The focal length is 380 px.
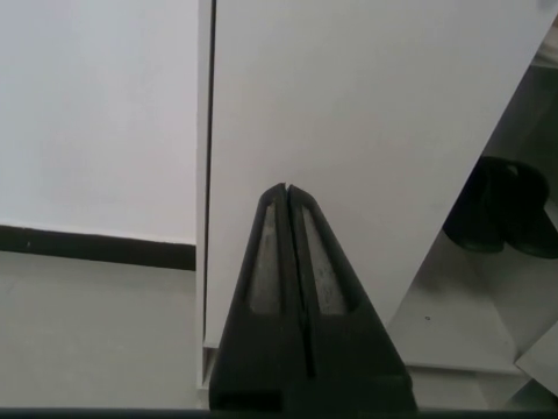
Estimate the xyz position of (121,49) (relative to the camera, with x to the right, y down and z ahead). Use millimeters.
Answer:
(-227, -230, 534)

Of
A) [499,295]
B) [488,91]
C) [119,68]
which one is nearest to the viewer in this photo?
[488,91]

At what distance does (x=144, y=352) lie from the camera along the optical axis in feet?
2.136

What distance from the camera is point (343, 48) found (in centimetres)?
28.0

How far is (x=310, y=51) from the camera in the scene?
0.280 metres

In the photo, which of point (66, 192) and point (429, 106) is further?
point (66, 192)

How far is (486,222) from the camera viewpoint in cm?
47.8

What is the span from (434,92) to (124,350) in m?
0.618

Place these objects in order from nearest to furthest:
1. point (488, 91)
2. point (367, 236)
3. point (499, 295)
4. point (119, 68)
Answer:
point (488, 91) → point (367, 236) → point (119, 68) → point (499, 295)

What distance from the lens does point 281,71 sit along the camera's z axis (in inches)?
11.31

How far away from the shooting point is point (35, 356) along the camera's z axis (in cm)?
61.2

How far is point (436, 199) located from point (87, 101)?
519mm

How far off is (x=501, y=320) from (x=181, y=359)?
1.776 feet

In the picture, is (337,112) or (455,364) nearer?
(337,112)

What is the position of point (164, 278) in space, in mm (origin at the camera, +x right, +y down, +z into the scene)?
(-237, 142, 769)

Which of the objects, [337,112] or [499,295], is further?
[499,295]

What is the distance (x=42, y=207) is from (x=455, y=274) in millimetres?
782

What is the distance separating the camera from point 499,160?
569 mm

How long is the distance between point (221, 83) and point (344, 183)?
143 millimetres

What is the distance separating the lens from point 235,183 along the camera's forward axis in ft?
1.137

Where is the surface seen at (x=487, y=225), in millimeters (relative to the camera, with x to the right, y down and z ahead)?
(251, 19, 474)

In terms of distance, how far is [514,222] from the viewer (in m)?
0.483

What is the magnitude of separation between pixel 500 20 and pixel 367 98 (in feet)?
0.329
